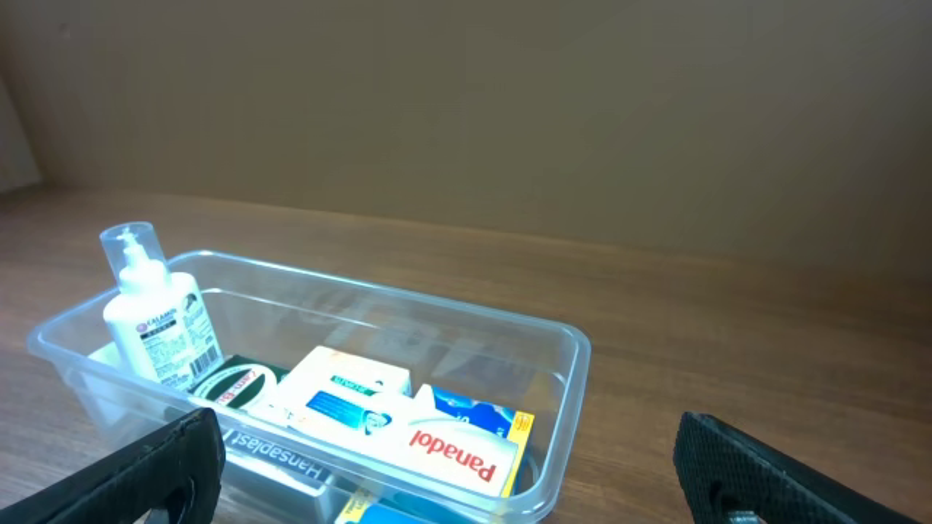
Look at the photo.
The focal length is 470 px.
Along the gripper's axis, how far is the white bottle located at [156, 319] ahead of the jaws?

About 0.191 meters.

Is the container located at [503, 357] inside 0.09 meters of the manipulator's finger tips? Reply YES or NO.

NO.

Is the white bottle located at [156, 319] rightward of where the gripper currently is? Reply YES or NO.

NO.

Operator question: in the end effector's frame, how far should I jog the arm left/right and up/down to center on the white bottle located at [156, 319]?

Left by 0.202 meters; down by 0.092 meters.

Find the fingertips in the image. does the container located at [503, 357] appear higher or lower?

Higher.

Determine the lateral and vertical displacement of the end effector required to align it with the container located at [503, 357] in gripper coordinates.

Right by 0.026 meters; down by 0.117 meters.

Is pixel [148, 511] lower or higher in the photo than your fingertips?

Lower.

